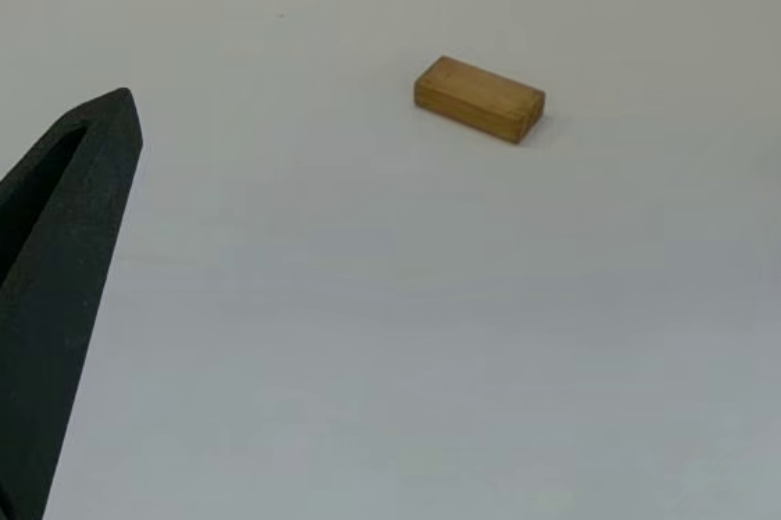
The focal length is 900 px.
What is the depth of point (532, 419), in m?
0.31
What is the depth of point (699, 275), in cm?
36.1
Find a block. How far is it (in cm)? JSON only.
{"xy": [481, 99], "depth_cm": 43.0}
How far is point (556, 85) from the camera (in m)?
0.47
